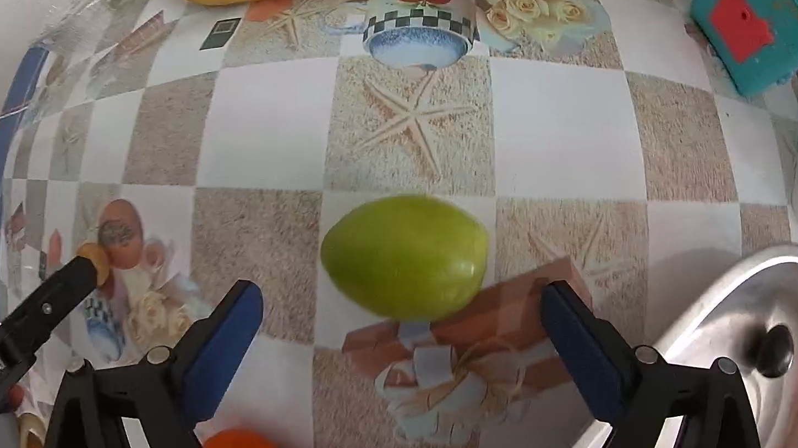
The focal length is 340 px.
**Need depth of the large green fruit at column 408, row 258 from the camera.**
About 8.7cm

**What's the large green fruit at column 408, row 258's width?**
About 4.8cm

